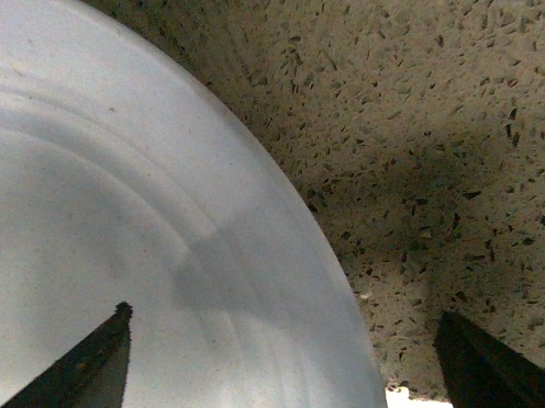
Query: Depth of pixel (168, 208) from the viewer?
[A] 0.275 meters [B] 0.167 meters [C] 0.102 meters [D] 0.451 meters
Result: [C]
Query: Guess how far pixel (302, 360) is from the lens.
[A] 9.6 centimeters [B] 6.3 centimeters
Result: [A]
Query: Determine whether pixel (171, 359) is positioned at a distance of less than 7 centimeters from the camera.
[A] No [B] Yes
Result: [A]
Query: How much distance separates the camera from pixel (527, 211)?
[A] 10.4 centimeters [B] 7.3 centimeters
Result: [A]
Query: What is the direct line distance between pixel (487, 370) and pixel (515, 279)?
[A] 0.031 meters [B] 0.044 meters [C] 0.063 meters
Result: [A]
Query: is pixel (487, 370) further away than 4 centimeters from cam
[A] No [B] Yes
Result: [B]
